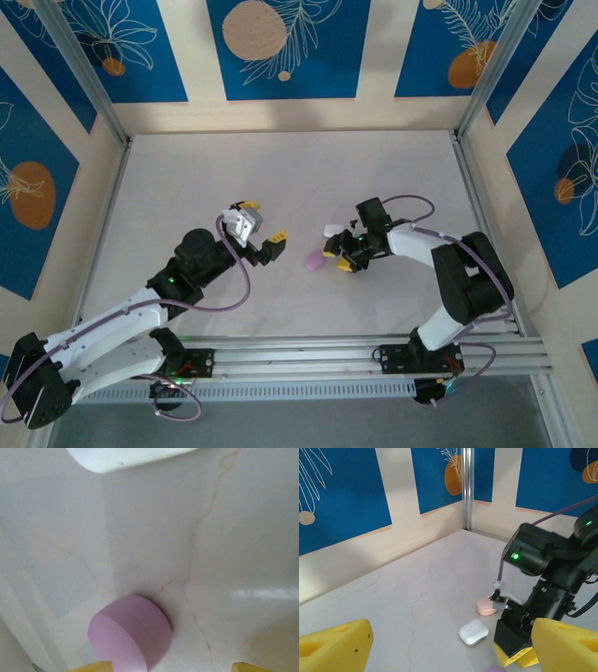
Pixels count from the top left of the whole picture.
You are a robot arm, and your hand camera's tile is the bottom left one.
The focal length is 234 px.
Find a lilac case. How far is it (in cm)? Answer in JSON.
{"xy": [132, 639], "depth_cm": 9.8}
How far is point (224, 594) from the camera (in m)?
0.086
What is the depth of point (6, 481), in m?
0.160
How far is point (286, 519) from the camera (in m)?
0.060
